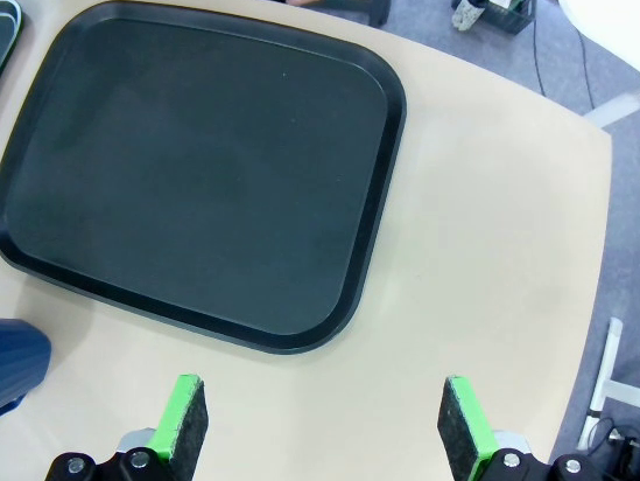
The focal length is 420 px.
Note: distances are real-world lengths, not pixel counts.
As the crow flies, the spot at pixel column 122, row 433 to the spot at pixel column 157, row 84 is 12.0 inches.
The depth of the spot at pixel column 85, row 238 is 12.6 inches.
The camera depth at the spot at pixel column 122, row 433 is 12.1 inches.
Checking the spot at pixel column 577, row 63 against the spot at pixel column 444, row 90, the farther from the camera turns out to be the spot at pixel column 577, row 63.
